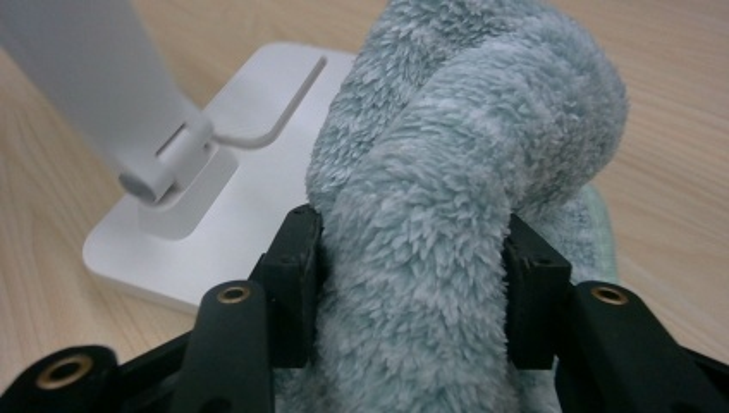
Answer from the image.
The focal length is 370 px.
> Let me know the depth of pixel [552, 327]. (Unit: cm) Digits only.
7.1
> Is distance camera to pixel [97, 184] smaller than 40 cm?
Yes
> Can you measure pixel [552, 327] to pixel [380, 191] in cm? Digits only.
4.2
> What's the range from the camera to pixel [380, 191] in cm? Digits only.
7.6
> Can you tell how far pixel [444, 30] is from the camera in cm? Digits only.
8.9
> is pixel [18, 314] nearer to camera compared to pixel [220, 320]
No
